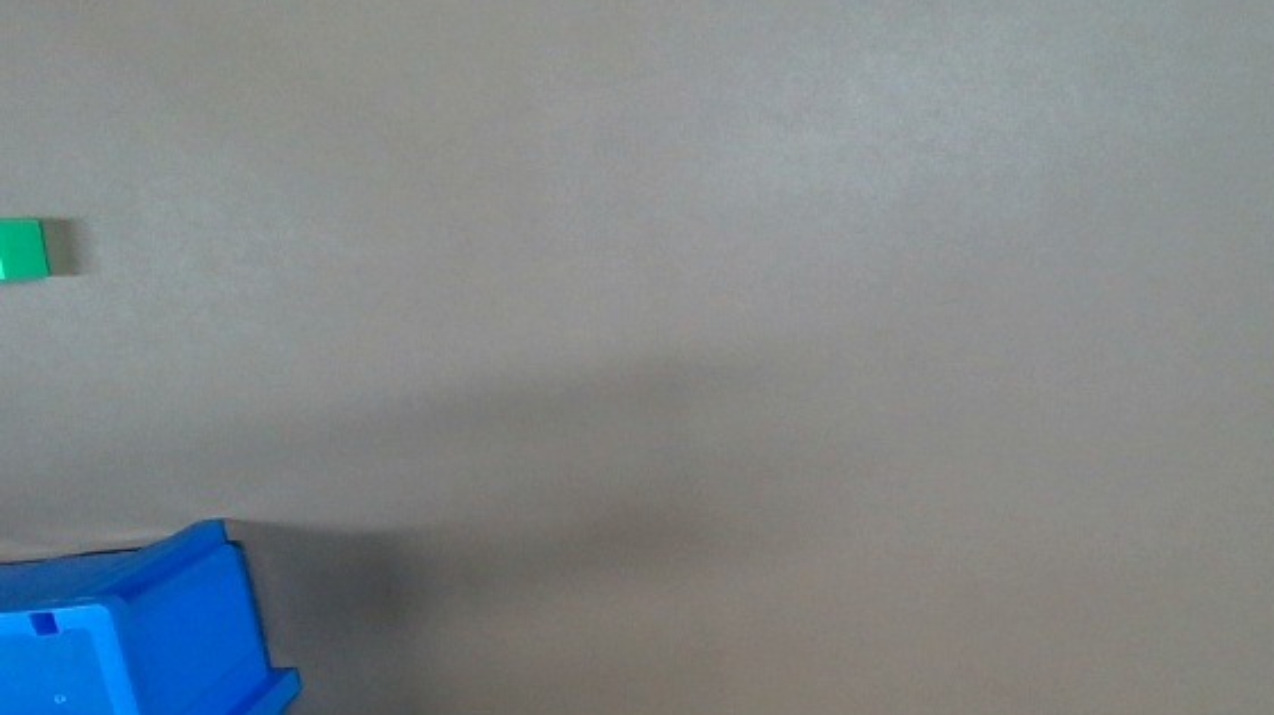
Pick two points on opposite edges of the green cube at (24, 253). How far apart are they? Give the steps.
Actual size: about 3.5 cm
Opposite edges: (24, 221), (24, 278)
Size in pixels = 278 - 221 = 57 px
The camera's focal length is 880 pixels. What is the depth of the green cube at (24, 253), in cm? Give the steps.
Depth = focal length * actual size / size in pixels = 880 * 3.5 / 57 = 54.0 cm
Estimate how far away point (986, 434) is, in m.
0.572
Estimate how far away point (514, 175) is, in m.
0.541
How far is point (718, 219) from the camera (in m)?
0.544
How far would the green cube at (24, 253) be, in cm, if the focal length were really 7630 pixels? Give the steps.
Depth = focal length * actual size / size in pixels = 7630 * 3.5 / 57 = 468.5 cm
